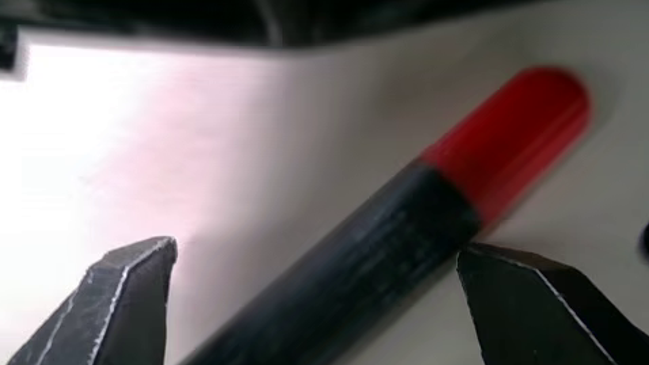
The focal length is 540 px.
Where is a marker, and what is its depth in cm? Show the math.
Position in the image: (452, 191)
Edges: (327, 235), (392, 310)
Size in pixels = √((392 - 327)² + (310 - 235)²) = 99 px
True size ≈ 1.8 cm
Distance from the camera = focal length × true size / size in pixels = 540 × 1.8 / 99 = 9.8 cm
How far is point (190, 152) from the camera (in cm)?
11.8
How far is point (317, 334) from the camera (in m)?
0.099
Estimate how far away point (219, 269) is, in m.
0.119
